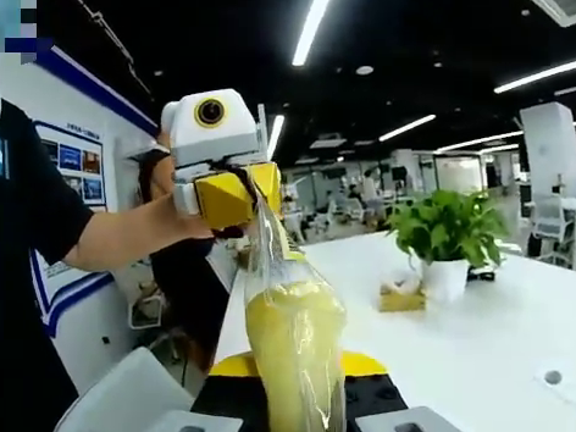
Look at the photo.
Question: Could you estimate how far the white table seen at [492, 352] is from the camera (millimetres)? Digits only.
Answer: 341

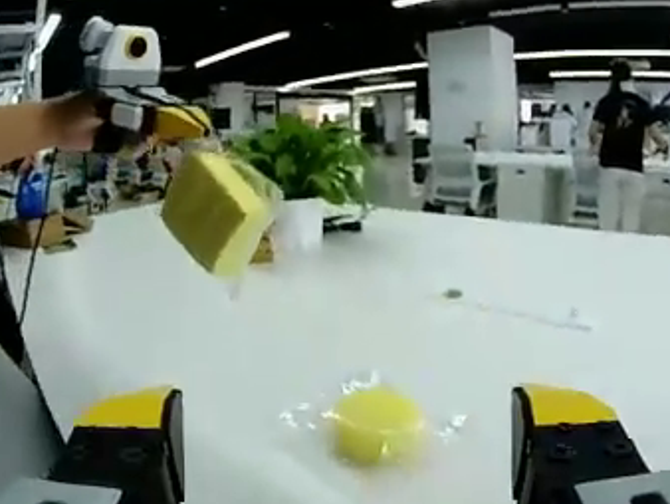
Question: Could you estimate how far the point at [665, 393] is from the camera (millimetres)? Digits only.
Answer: 337

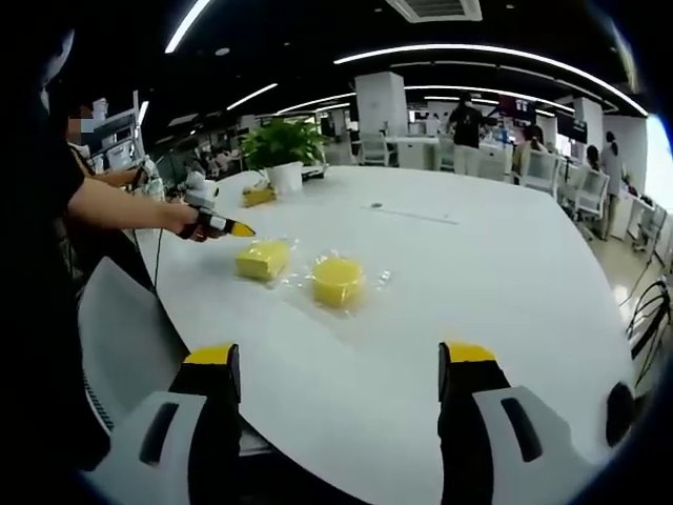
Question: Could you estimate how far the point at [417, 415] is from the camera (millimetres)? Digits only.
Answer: 167

